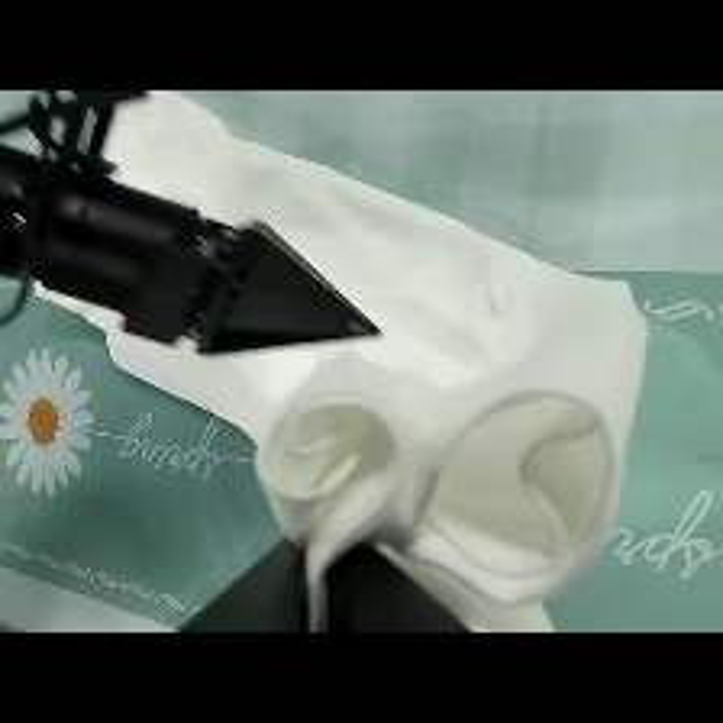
1. Depth reading at the surface at x=624, y=514? Reply in plain English.
The distance from the camera to the surface at x=624, y=514 is 392 mm.
2. In terms of distance to the camera, which is greater: the surface at x=417, y=137 or the surface at x=46, y=560? Reply in plain English.
Depth comparison of the surface at x=417, y=137 and the surface at x=46, y=560: the farther is the surface at x=46, y=560.
3. Out of the surface at x=237, y=563 and the surface at x=718, y=337, which one is the farther away? Reply in plain English.
In this photo, of the surface at x=237, y=563 and the surface at x=718, y=337, the more distant one is the surface at x=237, y=563.
4. Where along the depth axis is the surface at x=637, y=430, counting from the camera? Reply in plain English.
In camera coordinates, the surface at x=637, y=430 has a depth of 390 mm.
5. I want to know how far the surface at x=124, y=363 is from the camera. Reply in plain English.
Relative to the camera, the surface at x=124, y=363 sits at a depth of 574 mm.
